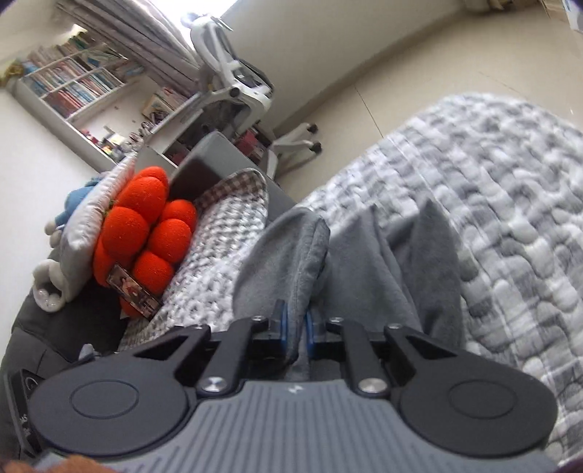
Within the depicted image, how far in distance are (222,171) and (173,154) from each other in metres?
1.054

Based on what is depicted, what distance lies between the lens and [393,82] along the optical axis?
1350 millimetres

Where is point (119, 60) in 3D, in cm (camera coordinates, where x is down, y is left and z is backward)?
(-140.6, 135.1, -142.2)

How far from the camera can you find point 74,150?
109.6 centimetres

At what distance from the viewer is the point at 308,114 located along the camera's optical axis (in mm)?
2006

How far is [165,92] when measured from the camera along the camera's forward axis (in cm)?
168.0

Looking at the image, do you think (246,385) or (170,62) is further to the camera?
(170,62)

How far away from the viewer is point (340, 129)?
4.757 feet

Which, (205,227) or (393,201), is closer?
(393,201)

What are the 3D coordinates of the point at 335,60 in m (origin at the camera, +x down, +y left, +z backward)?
(-1.374, -0.321, -1.711)

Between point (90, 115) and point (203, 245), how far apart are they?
4.916 feet

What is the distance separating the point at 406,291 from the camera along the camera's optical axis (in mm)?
143

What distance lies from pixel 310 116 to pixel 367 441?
2141 mm

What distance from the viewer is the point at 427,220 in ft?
0.503

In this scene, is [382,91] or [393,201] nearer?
[393,201]

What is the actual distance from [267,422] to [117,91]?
2.144m

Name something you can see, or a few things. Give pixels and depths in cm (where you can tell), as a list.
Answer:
- quilted bed cover (492, 204): 15.3 cm
- bookshelf (69, 87)
- orange knotted cushion (142, 233): 59.3 cm
- white office chair (237, 87): 112.2 cm
- grey garment (364, 269): 14.7 cm

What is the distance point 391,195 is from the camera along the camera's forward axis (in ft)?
0.770
